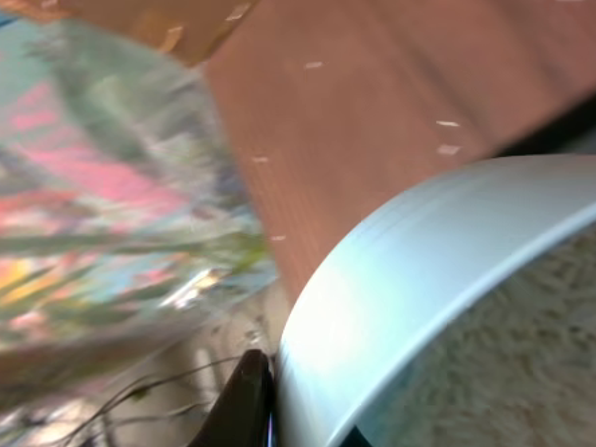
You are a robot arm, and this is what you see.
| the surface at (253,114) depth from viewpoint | 41.9cm |
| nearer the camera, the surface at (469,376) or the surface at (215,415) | the surface at (215,415) |
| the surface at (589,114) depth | 24.4cm |
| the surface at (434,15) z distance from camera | 31.0cm |
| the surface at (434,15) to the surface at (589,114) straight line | 12.7cm |
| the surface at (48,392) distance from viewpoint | 170.4cm |
